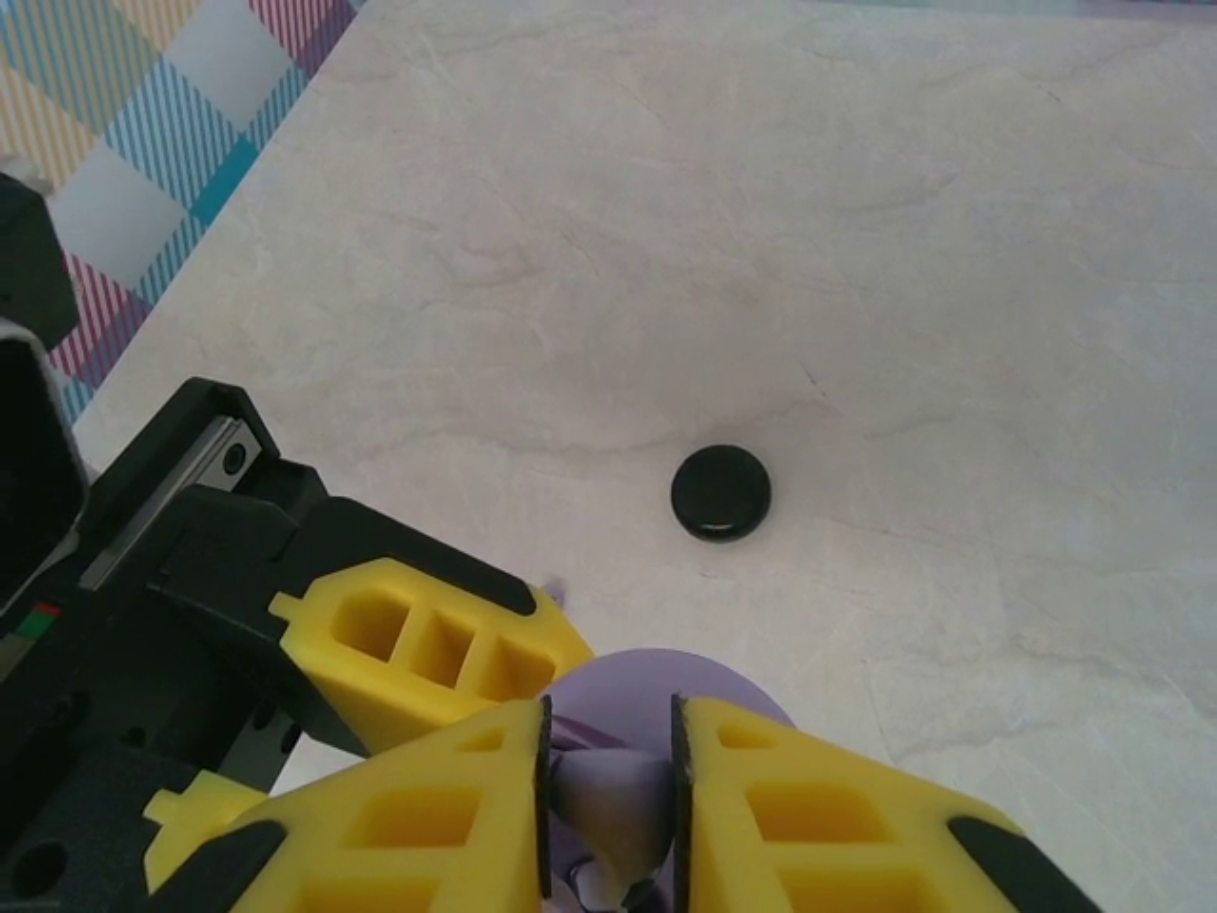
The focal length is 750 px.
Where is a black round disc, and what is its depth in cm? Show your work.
Pixel: (719, 485)
Endpoints: (672, 493), (771, 493)
Apparent span = 771 - 672 = 99 px
Physical span: about 4.8 cm
Distance from the camera = focal length * physical span / apparent span = 750 * 4.8 / 99 = 36.4 cm
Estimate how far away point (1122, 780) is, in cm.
28.3
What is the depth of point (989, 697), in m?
0.31
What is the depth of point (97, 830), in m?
0.09
